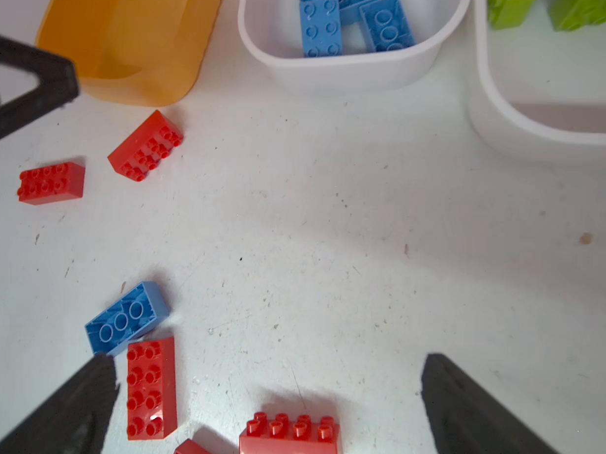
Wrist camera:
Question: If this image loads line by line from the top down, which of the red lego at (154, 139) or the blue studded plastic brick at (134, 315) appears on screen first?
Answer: the red lego

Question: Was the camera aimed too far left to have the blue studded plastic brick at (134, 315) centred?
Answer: no

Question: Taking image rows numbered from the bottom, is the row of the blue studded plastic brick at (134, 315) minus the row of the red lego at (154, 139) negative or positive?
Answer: negative

